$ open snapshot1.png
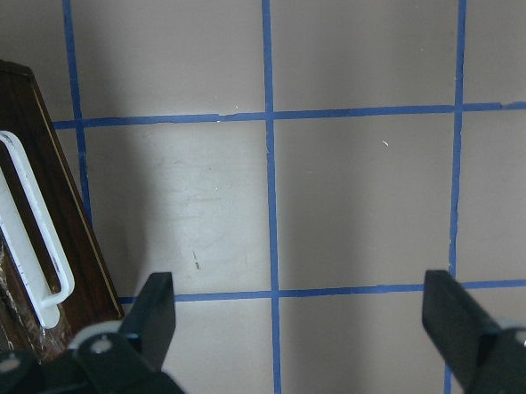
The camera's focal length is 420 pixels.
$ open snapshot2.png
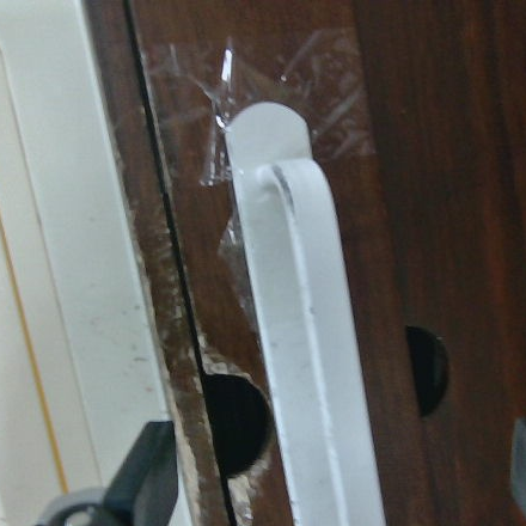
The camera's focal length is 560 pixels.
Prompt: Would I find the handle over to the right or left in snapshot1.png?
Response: left

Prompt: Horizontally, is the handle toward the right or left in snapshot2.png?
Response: right

